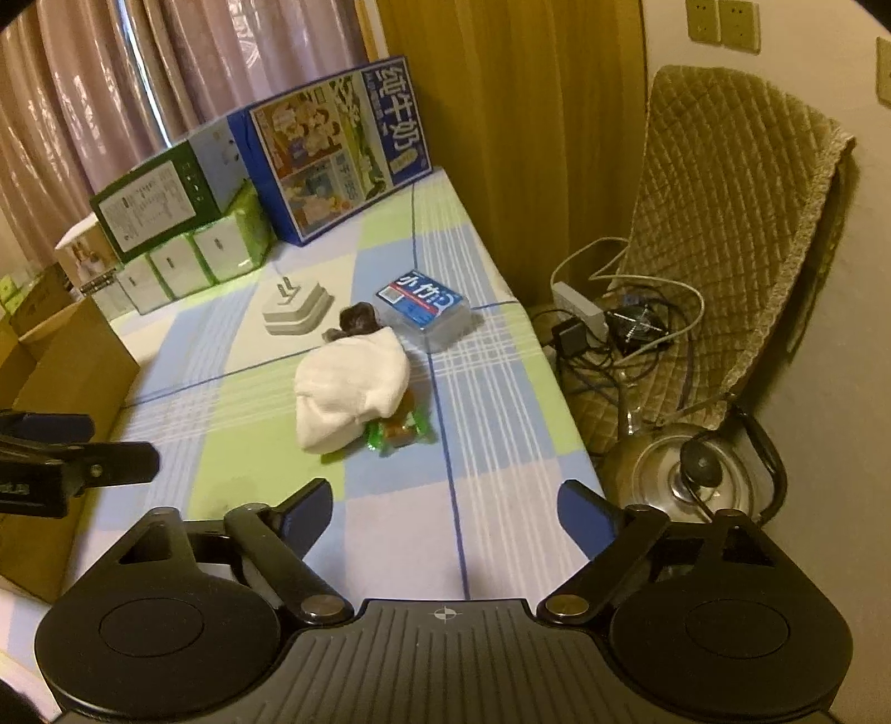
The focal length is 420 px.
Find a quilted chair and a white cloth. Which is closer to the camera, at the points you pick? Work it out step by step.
Quilted chair: at (724, 250), depth ≈ 52.1 cm
White cloth: at (348, 390), depth ≈ 29.2 cm
Depths: 29.2 < 52.1
Closer to the camera: white cloth
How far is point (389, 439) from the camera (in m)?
0.29
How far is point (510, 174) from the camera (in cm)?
74.0
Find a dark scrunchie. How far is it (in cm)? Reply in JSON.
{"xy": [357, 320], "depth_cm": 36.7}
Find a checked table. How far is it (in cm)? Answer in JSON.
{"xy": [502, 446], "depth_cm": 28.6}
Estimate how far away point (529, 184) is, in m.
0.76
